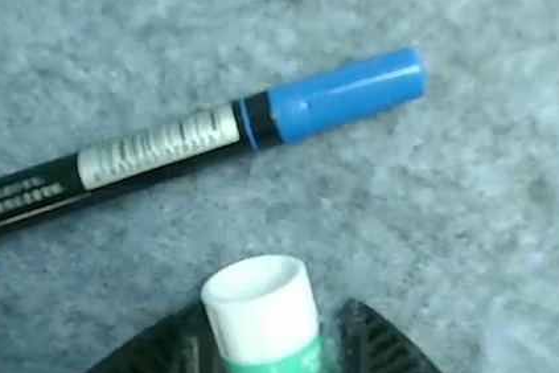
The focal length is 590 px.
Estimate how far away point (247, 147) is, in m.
0.10
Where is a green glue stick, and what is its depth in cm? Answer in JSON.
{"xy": [258, 300], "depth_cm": 10.2}
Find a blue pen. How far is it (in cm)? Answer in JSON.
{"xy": [290, 113], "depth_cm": 10.1}
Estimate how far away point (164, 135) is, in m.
0.10
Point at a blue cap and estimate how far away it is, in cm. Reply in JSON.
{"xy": [323, 102], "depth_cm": 10.1}
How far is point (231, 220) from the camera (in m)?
0.12
